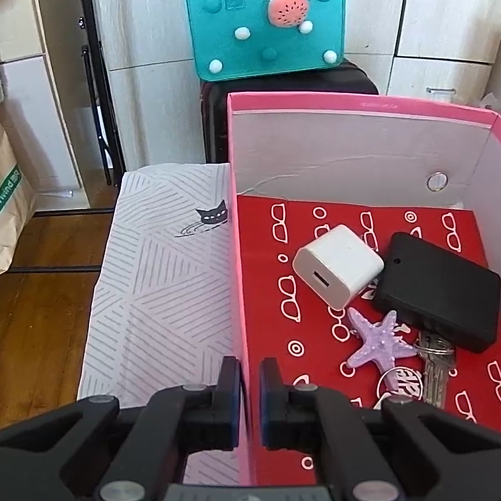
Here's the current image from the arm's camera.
For moving the pink box near (296, 146) to the teal bag near (273, 15), state the direction in the image: up or down.
Up.

In camera terms, the target is the pink box near (296, 146): what left/right, up/down and forward/back move should the black suitcase near (344, 78) make to get there? [mm]
166 millimeters left / 309 millimeters down / 524 millimeters back.

which direction in depth does the black suitcase near (344, 78) travel to get to the white charger near (337, 263): farther from the camera or closer to it?
Closer.

Is the pink box near (296, 146) farther from the camera or closer to it than the teal bag near (273, 15)?
Closer.

Given a maximum jaw aperture of 70 millimeters, is the white charger near (337, 263) too wide to be grasped between the jaws?
No.

